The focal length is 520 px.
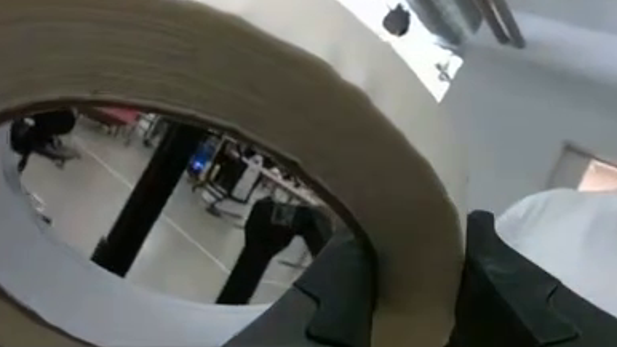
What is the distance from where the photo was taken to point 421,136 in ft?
0.252

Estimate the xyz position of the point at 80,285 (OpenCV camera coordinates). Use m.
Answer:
(-0.055, 0.027, 0.134)

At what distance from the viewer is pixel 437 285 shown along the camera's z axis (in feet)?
0.294

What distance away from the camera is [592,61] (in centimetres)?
292.0

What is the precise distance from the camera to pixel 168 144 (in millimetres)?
661

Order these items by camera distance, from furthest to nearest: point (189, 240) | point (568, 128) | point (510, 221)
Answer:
point (189, 240) > point (568, 128) > point (510, 221)

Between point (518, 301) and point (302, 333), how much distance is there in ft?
0.096

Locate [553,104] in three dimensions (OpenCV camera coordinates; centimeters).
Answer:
(149.7, -41.9, 299.2)

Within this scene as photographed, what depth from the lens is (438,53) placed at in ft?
12.085

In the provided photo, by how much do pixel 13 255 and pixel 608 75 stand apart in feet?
10.928

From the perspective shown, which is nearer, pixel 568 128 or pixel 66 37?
pixel 66 37

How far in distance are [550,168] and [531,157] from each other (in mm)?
133

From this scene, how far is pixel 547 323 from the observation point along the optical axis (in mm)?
61

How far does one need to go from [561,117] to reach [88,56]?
3.280m

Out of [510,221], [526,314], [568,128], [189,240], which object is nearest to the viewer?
[526,314]

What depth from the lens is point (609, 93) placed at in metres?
2.829

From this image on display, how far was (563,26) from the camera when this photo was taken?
3.099m

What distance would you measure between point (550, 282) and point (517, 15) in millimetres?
3666

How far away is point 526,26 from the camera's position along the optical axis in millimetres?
3233

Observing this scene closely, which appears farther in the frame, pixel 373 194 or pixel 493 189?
pixel 493 189

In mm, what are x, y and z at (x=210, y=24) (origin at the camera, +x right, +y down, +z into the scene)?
(-13, -19, 68)

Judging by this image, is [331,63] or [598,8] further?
[598,8]

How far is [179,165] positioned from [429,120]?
0.616 metres
